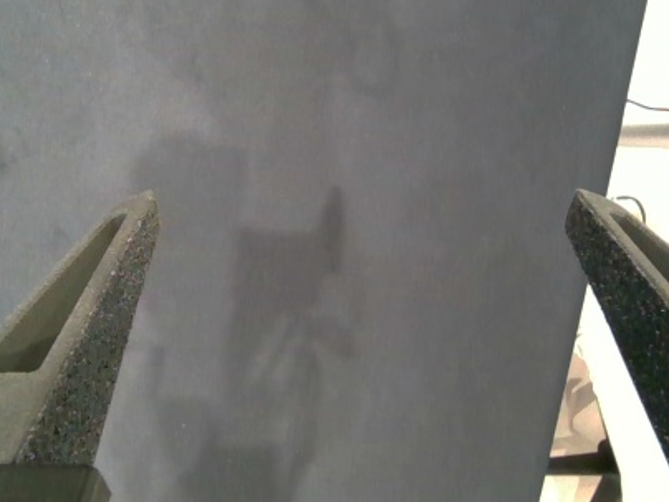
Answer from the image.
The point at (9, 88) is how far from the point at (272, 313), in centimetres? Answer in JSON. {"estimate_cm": 19.8}
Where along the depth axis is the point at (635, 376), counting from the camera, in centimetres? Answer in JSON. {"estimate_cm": 10.0}
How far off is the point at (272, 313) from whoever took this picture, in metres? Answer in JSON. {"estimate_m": 0.347}
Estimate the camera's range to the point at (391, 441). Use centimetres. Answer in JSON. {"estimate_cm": 39.2}
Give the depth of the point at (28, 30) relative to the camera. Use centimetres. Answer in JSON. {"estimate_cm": 27.5}
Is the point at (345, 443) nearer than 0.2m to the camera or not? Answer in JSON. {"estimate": false}
